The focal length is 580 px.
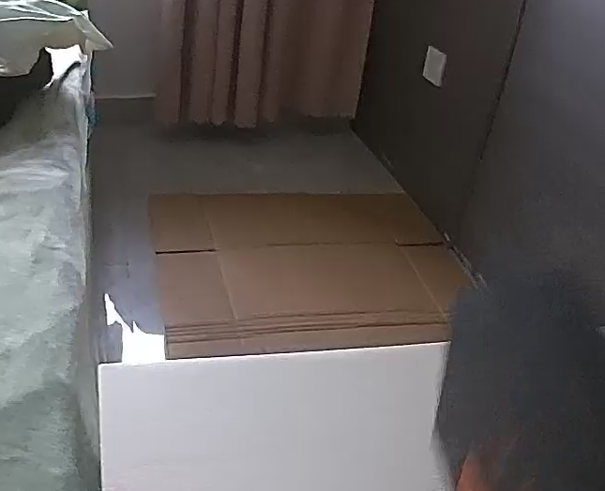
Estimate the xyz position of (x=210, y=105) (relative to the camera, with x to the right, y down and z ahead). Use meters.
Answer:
(-0.251, -0.407, 1.610)

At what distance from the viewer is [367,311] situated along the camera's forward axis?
3.700ft

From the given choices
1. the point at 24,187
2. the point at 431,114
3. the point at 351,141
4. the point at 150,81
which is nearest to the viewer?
the point at 24,187

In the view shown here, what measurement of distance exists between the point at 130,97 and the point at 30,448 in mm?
1549

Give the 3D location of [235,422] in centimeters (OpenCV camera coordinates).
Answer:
(-3.6, 9.6, 30.3)

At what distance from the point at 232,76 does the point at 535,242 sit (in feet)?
3.090

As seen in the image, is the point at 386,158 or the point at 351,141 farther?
the point at 351,141

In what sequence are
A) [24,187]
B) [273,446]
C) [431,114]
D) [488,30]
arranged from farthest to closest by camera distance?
[431,114] > [488,30] > [24,187] > [273,446]

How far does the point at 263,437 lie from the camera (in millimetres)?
298

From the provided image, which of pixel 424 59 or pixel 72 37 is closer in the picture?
pixel 72 37

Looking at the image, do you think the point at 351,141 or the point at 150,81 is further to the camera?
the point at 351,141

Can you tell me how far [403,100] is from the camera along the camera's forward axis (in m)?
1.550

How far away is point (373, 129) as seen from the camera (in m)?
1.742

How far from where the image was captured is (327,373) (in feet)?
1.139

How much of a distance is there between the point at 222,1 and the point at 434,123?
63.1 cm

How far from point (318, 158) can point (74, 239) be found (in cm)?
125.4

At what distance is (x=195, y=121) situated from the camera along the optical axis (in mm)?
1627

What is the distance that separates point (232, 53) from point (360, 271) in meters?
0.733

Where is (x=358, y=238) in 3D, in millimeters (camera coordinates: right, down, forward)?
(131, -18, 1348)

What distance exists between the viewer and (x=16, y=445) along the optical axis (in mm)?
267

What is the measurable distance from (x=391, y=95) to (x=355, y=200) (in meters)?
0.363

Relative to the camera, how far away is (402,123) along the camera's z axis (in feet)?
5.157

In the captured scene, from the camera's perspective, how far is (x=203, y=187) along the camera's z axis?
144.6 centimetres
